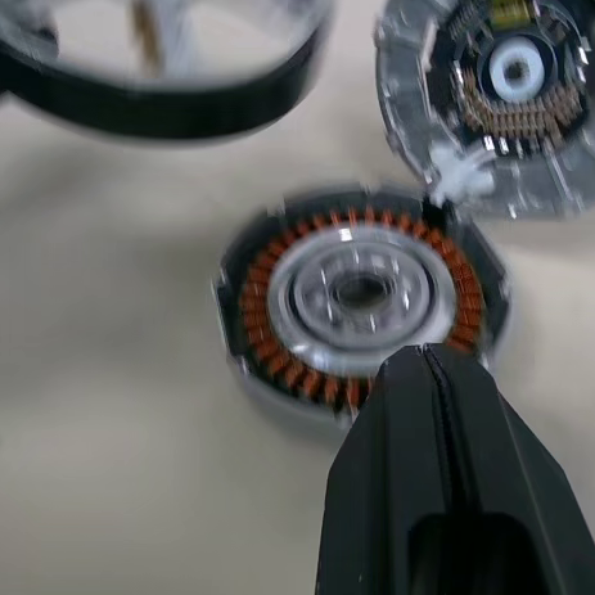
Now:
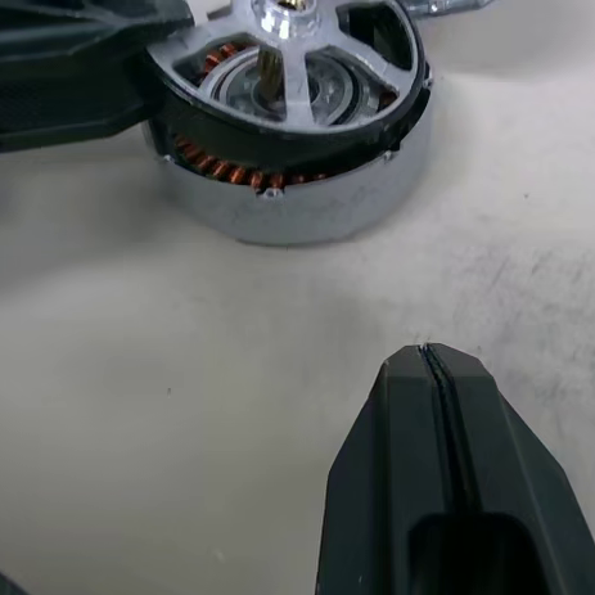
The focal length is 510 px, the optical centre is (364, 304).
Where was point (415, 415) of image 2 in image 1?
on the gripper
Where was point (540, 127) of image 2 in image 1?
out of view
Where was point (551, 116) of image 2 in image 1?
out of view
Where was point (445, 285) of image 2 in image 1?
hidden
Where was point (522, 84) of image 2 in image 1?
[592, 254]
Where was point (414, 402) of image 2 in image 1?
on the gripper
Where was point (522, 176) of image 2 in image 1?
out of view
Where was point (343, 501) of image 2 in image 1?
on the gripper
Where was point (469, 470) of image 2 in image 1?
on the gripper
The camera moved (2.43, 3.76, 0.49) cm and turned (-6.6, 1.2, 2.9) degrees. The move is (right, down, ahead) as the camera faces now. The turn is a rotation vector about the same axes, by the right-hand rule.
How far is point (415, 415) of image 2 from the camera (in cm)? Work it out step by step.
In image 1: it moves with the camera, so can't triangulate
Depth ≈ 6.9 cm
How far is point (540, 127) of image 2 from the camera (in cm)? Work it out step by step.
In image 1: out of view, so can't triangulate
Depth ≈ 18.6 cm
